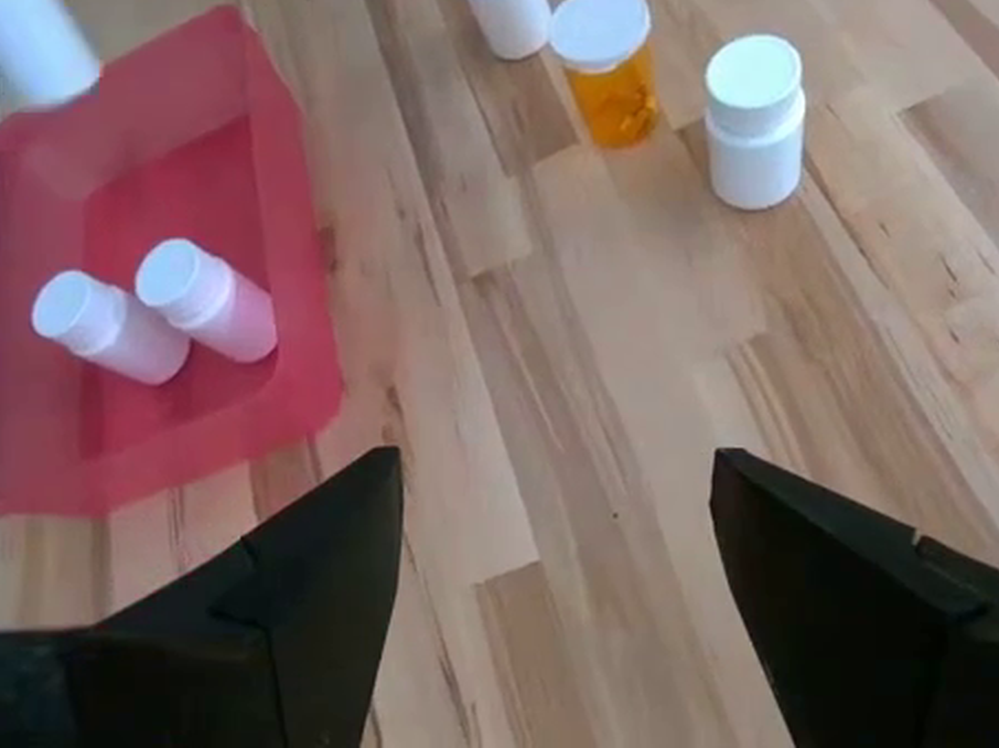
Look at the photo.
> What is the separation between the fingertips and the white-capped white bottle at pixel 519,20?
34.1 cm.
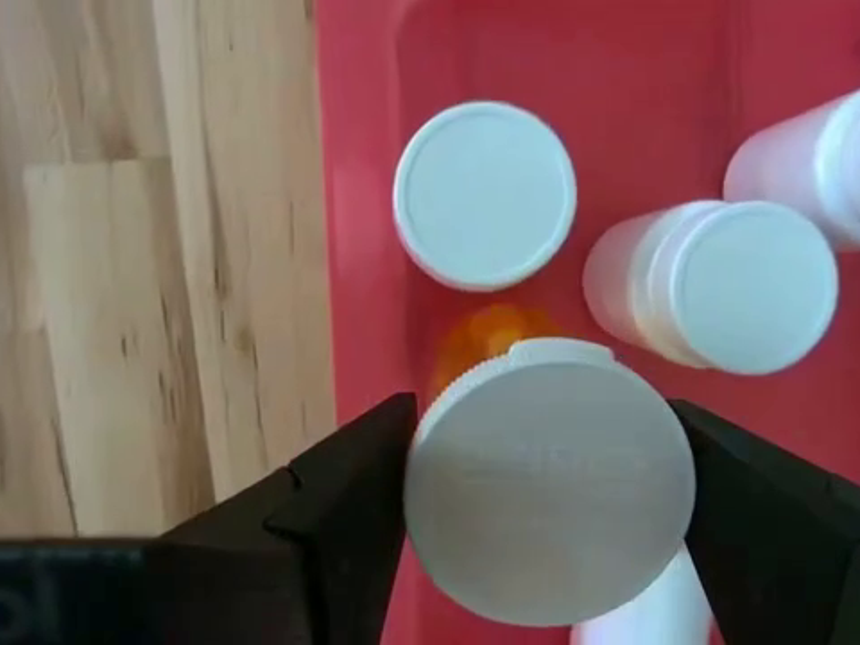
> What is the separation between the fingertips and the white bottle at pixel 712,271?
4.7 cm.
